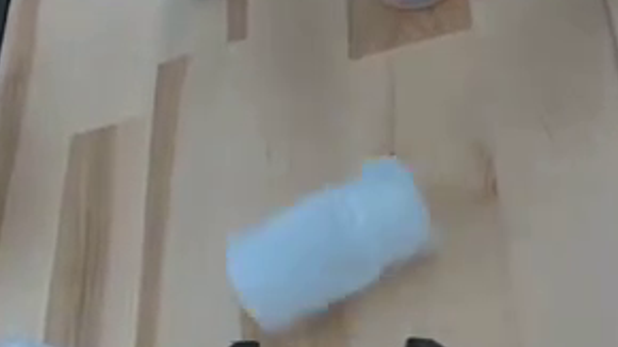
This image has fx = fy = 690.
**Question:** Not the pixel distance, the real one: how far is the spot at pixel (182, 128) from the spot at pixel (367, 13)? I need it in centimetres. Leave out the unit.
**Answer:** 8.7

**Question:** How far apart are the spot at pixel (553, 326) and the spot at pixel (371, 209) in real space, point to point? I need it in centimetres. Leave out the unit.
**Answer:** 6.2

**Question:** Need depth of the spot at pixel (371, 209) from the camera. I need it in centimetres. Leave out the unit.
**Answer:** 21.3

**Question:** Let me know the depth of the spot at pixel (299, 250). I need it in centimetres. Leave out the unit.
**Answer:** 20.6

**Question:** ok so the spot at pixel (584, 175) and the spot at pixel (367, 13), which one is further away from the camera in this shot
**Answer:** spot at pixel (367, 13)

**Question:** Is the spot at pixel (207, 50) more in the foreground than the spot at pixel (553, 326)? Yes or no?
**Answer:** No

**Question:** Check whether the distance from the camera to the spot at pixel (182, 128) is below 50 centimetres. Yes or no?
**Answer:** Yes

**Question:** How distant is the spot at pixel (299, 250) from the spot at pixel (207, 50)? I need it in centimetres. Leave out the unit.
**Answer:** 13.0

